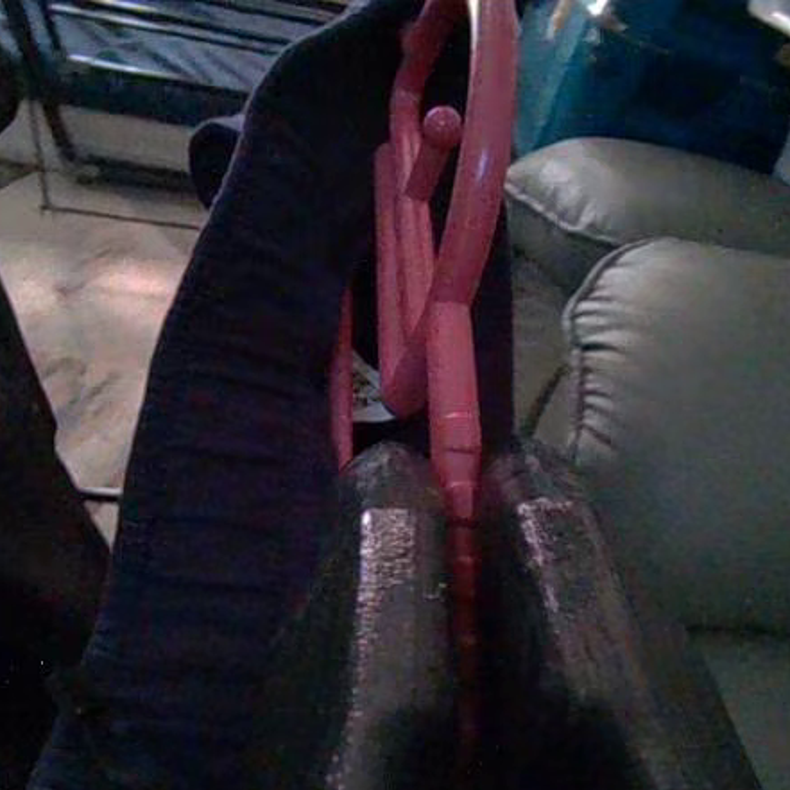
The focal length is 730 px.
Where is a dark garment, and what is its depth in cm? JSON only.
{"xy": [226, 511], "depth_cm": 12.8}
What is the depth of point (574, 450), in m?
0.429
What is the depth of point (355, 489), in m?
0.076
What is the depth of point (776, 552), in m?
0.406
